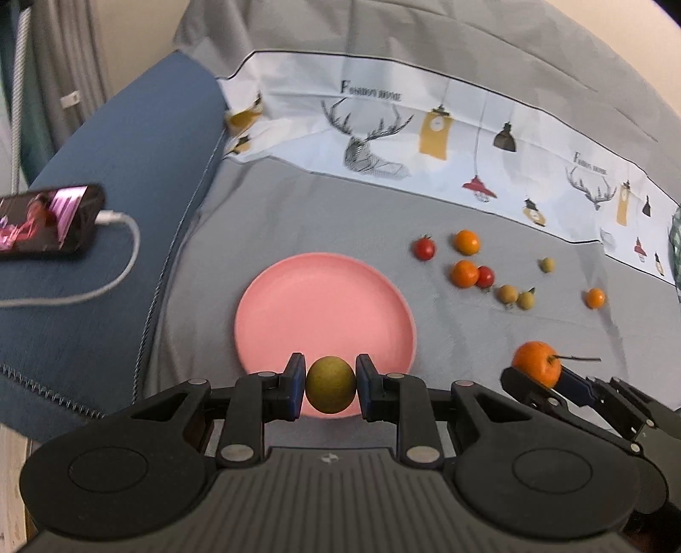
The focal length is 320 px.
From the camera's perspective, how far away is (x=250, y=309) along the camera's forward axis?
13.46 inches

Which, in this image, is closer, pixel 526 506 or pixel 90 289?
pixel 526 506

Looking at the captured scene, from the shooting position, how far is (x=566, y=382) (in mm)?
175

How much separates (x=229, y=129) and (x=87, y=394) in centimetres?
51.1

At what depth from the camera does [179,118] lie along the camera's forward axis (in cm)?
35.5

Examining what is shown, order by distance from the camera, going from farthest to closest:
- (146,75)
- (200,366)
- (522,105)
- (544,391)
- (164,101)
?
(522,105) > (146,75) > (164,101) > (200,366) > (544,391)

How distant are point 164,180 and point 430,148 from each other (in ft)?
1.67

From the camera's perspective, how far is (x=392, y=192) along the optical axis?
1.709 ft

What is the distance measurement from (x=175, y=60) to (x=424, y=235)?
21.70 inches

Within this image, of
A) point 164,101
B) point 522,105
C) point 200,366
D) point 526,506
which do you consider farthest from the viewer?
point 522,105

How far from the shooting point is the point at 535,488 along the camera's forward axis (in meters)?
0.04

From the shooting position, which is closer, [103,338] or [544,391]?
[544,391]

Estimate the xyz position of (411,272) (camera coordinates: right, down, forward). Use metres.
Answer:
(0.111, -0.017, 0.436)

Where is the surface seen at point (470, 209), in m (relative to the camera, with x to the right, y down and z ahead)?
(0.252, -0.139, 0.530)

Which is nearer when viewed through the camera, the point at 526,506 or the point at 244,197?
the point at 526,506

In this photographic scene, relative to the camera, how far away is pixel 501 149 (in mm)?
584

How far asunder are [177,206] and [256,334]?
0.621ft

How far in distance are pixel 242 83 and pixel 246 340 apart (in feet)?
1.44

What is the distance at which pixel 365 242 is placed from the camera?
451 millimetres

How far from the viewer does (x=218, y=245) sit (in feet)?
1.27

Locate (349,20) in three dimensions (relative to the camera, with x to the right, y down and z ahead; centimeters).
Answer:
(3.2, -49.2, 43.5)

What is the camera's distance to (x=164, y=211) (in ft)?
1.05

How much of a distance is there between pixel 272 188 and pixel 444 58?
43.2 centimetres
